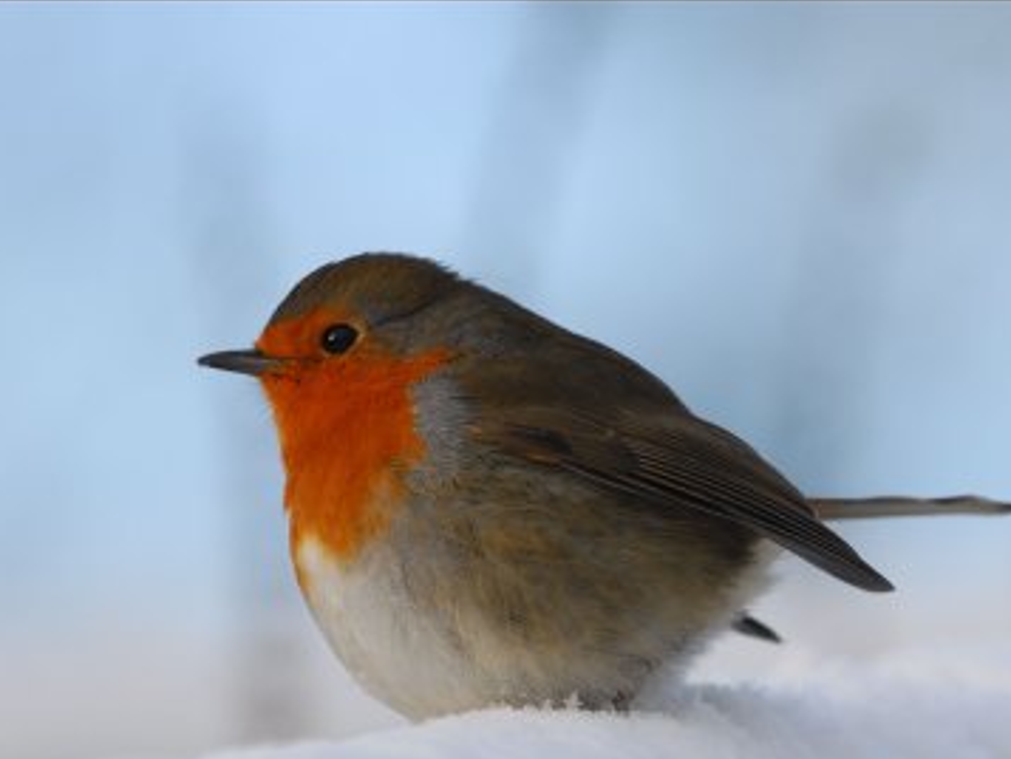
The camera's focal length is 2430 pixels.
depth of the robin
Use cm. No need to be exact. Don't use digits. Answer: thirty-seven centimetres
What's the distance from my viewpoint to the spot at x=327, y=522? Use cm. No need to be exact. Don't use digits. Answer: thirty-eight centimetres
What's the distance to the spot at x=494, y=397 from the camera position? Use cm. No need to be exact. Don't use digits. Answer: thirty-nine centimetres
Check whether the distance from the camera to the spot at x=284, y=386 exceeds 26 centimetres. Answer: yes
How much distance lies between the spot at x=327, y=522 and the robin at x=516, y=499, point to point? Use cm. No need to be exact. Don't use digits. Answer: three centimetres
